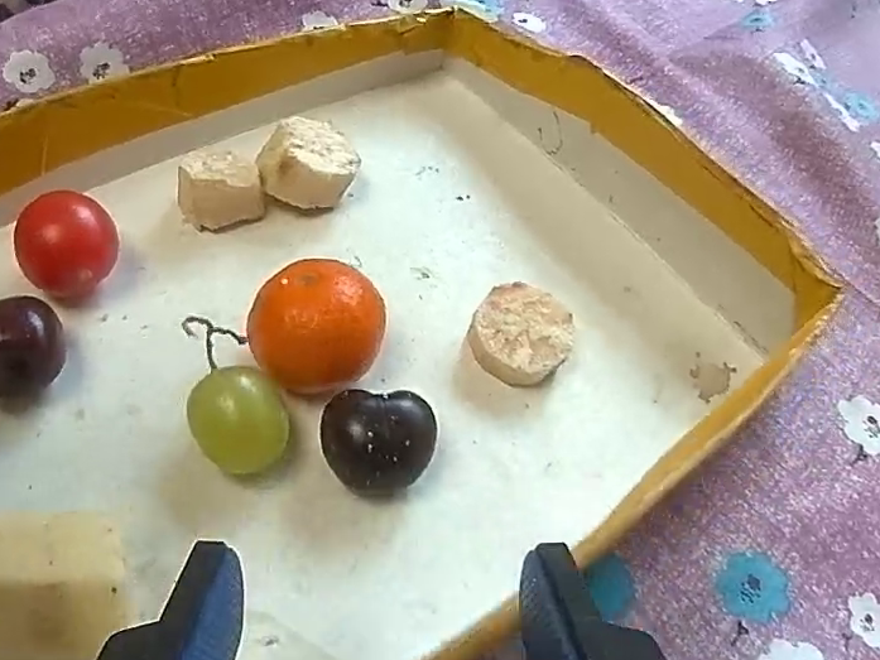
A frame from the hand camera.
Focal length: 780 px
Prompt: Would tapping the green grape seen at (236,412) from the left move it closer to the middle of the image?
Response: yes

Prompt: If a gripper meant to grasp the leftmost of the red tomato seen at (67,246) or the green grape seen at (236,412) in the image slipped onto the other one, which did it end up grasping?
Response: the green grape

Prompt: Of the two ends of the x-interval covering the red tomato seen at (67,246) and the orange seen at (320,314), which, left or right, is set by the orange seen at (320,314)?
Response: right

